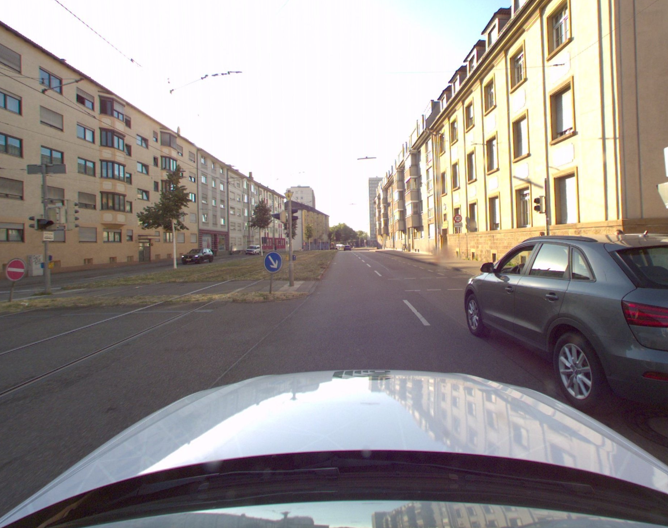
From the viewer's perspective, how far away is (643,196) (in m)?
10.2

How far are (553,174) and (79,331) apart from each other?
16.1 m

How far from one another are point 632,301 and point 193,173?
53.2 m

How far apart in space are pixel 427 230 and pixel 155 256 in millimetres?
29765

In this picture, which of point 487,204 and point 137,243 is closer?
point 487,204

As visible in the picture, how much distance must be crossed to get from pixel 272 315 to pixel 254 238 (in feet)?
237

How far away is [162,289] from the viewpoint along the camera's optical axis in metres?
13.4

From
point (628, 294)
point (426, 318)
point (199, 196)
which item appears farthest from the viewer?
point (199, 196)

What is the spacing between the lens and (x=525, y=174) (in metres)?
15.9

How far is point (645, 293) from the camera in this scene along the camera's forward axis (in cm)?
245

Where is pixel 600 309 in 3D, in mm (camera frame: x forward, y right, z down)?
(2770, 2186, 363)

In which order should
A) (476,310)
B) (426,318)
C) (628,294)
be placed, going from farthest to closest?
1. (426,318)
2. (476,310)
3. (628,294)

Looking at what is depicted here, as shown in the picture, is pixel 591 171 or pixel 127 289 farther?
pixel 127 289

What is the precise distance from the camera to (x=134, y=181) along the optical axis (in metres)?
36.2

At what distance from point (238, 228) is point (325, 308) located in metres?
63.2

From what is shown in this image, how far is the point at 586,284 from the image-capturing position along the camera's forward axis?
3022 mm

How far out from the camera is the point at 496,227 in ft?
64.9

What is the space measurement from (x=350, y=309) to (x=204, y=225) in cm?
4928

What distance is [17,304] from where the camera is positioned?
10387mm

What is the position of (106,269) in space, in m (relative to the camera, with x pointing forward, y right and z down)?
(31.34, -19.15, 0.39)

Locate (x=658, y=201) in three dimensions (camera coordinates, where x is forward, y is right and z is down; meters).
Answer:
(10.22, 10.15, -1.90)

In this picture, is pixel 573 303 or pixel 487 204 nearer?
pixel 573 303

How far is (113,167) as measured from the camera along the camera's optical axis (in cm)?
3221
